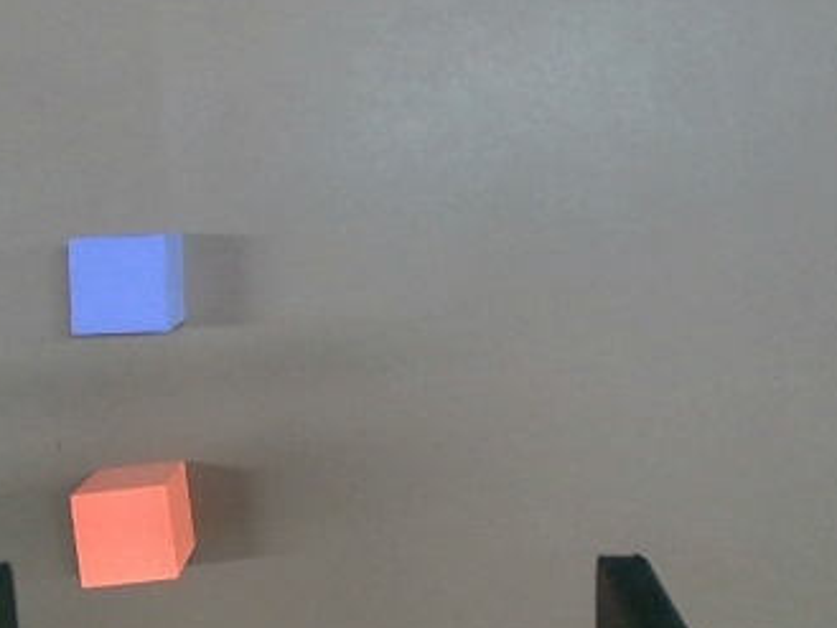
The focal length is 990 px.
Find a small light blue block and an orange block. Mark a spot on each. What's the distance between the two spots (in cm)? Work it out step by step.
Small light blue block: at (125, 278), depth: about 61.1 cm
Orange block: at (131, 512), depth: about 61.8 cm
Offset across the image: about 14.8 cm
Depth offset = 61.8 - 61.1 = 0.7 cm
Total distance = sqrt(offset across the image^2 + depth offset^2) = sqrt(14.8^2 + 0.7^2) = 14.8 cm
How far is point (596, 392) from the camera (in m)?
0.670
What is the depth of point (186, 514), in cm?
66.2
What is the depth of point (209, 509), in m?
0.677
